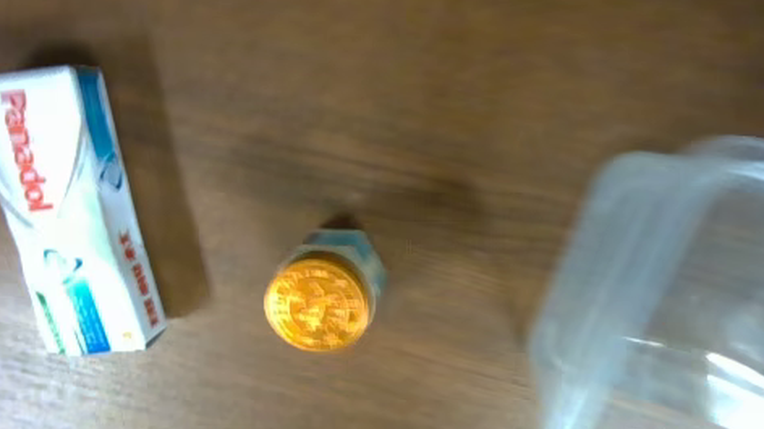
Query: Straight-line distance, the gold-lidded jar at [326, 287] to the white Panadol box at [38, 112]? Roughly is fine.
Result: 14 cm
Query: Measure longest side of the white Panadol box at [38, 112]. Roughly is fine.
Result: 12 cm
